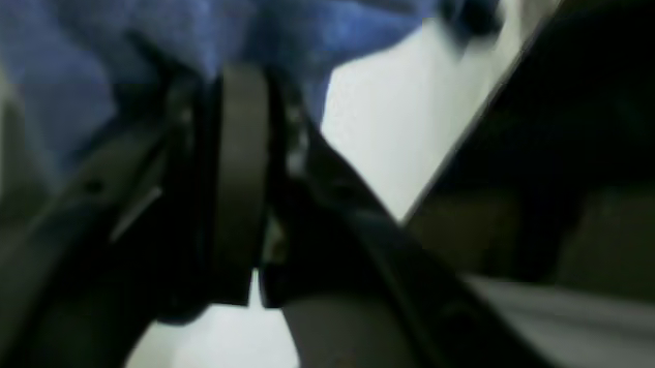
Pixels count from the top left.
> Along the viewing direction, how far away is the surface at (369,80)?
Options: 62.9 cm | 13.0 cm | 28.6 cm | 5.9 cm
28.6 cm
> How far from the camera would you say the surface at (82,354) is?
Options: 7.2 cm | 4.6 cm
7.2 cm
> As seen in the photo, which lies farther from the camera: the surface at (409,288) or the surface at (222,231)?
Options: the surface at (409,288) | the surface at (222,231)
the surface at (222,231)
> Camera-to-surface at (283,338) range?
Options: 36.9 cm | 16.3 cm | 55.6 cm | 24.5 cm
24.5 cm
